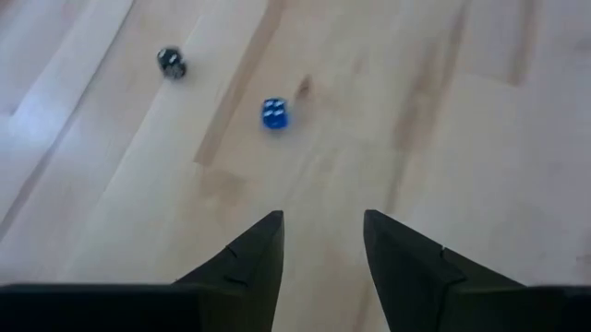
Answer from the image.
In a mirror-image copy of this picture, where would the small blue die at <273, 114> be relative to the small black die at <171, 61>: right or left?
Left.

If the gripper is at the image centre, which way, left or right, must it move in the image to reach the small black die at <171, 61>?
Left.

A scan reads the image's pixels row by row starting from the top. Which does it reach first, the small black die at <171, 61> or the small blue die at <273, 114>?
The small black die.

